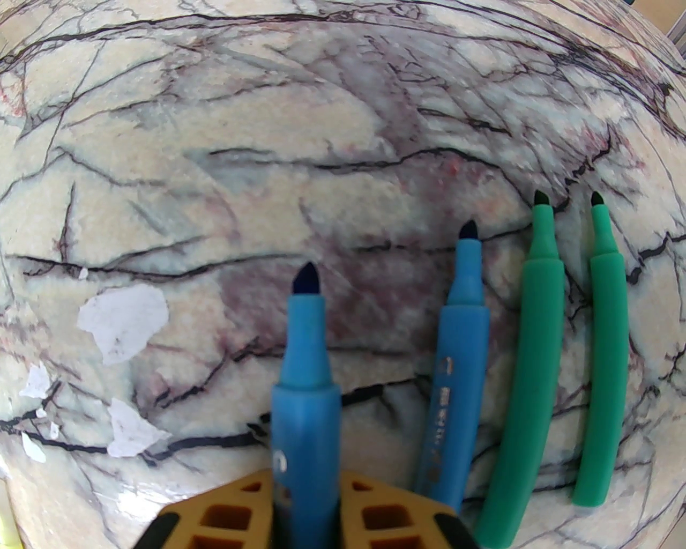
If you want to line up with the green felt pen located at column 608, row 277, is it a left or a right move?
Right
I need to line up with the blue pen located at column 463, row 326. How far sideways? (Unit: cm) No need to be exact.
Right by 4 centimetres
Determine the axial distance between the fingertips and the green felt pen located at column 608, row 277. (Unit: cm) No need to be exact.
~2 centimetres
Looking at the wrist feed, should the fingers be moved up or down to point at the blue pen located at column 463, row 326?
Up
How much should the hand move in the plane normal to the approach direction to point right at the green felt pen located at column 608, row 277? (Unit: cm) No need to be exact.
Right by 10 centimetres and up by 4 centimetres
